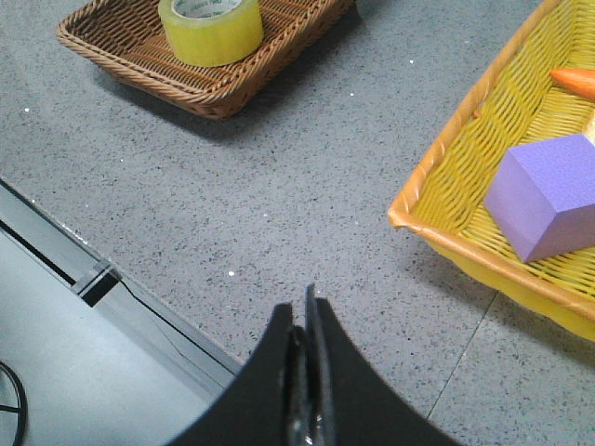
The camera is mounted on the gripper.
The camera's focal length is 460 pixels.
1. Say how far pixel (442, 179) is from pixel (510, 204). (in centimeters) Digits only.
5.1
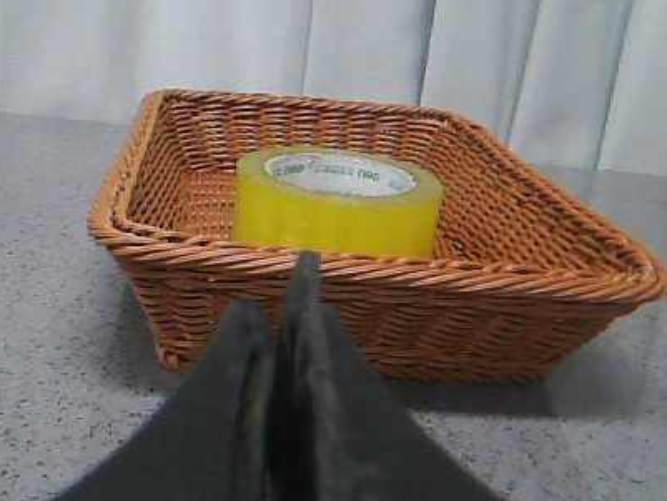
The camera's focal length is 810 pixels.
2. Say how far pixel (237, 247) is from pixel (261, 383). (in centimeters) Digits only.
20.7
